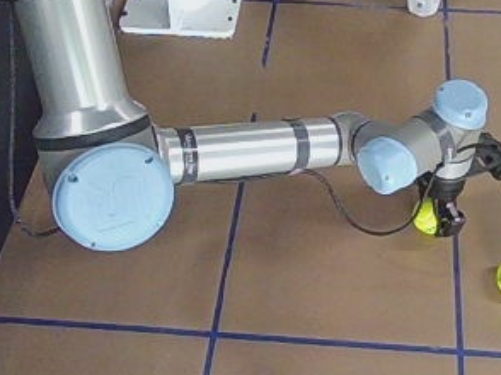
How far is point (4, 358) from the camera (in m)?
1.003
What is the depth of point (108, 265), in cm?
109.3
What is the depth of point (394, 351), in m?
1.005
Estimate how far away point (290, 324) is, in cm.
103.2
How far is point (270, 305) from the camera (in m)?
1.054
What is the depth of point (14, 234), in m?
1.129
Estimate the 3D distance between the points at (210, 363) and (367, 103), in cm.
60.1
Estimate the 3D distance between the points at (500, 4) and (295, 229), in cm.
76.0
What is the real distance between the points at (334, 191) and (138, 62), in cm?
54.2
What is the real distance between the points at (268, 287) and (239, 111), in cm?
39.6
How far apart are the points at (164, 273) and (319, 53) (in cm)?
58.9
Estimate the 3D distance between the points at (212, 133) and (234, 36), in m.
0.619
